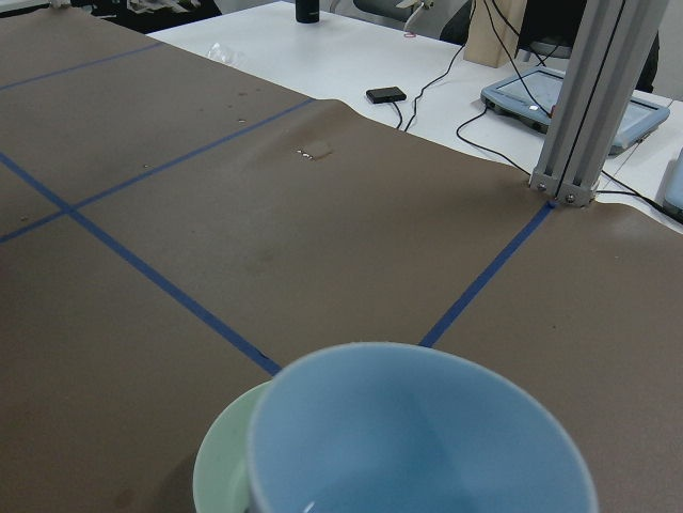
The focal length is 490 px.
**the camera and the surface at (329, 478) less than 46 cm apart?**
Yes

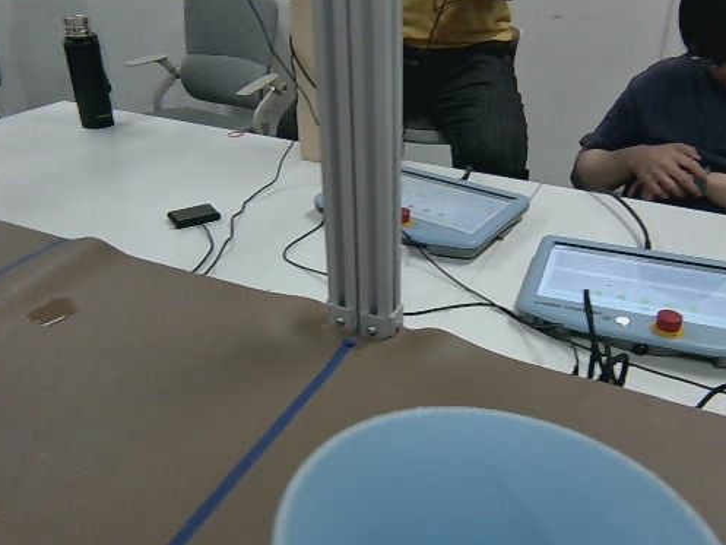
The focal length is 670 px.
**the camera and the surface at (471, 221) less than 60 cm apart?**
No

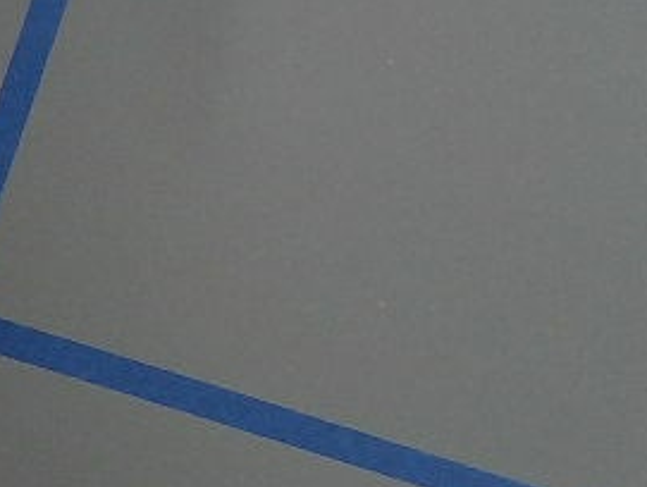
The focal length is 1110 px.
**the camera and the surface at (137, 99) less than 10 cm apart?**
No

